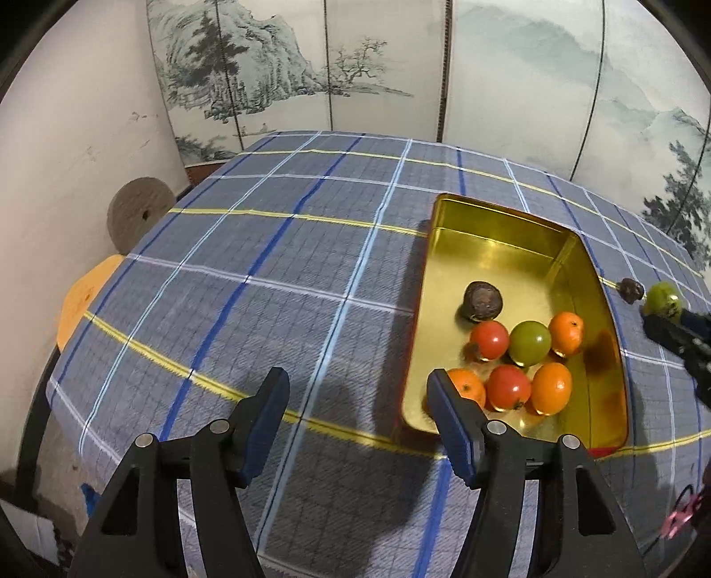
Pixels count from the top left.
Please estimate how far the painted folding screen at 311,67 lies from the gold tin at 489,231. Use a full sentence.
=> The distance from the painted folding screen at 311,67 to the gold tin at 489,231 is 1044 mm.
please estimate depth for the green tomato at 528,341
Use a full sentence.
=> In this image, the depth of the green tomato at 528,341 is roughly 171 mm.
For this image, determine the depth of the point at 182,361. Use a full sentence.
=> The camera's distance to the point at 182,361 comes out to 199 mm.
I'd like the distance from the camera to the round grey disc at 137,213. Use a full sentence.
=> The camera sees the round grey disc at 137,213 at a depth of 1044 mm.
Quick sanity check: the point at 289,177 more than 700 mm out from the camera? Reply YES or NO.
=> NO.
